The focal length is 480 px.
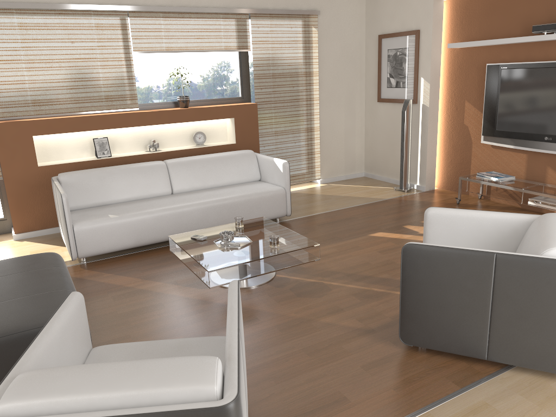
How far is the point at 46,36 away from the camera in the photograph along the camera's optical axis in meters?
4.82

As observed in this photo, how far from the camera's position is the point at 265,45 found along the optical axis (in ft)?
19.7

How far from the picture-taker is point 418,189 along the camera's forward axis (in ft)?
20.7

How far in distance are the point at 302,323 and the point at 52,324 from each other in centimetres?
163

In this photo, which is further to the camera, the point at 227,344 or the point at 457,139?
the point at 457,139

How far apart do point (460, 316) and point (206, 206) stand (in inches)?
110

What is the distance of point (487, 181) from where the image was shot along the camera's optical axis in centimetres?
519

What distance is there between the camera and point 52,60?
490cm

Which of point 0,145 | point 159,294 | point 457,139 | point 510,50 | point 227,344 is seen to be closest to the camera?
point 227,344

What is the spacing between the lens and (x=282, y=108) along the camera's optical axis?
6319 mm

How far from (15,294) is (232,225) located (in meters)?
1.80

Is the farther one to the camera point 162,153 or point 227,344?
point 162,153

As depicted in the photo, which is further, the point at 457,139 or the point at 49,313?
the point at 457,139

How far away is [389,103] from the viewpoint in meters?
6.55

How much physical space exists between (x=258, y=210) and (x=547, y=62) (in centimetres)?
322

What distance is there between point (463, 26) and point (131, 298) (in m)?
4.75

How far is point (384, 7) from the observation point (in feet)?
20.7

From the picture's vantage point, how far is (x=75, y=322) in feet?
6.71

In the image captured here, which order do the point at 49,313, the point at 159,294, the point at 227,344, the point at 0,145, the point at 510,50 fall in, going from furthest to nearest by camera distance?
the point at 510,50 > the point at 0,145 > the point at 159,294 > the point at 49,313 > the point at 227,344

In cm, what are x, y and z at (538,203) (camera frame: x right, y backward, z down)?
(258, -476, -5)

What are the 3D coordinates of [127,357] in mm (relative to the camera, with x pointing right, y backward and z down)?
(-663, -2118, 656)

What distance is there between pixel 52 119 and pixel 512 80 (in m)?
4.82

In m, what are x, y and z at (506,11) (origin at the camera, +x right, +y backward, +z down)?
(2.43, -5.12, -2.10)
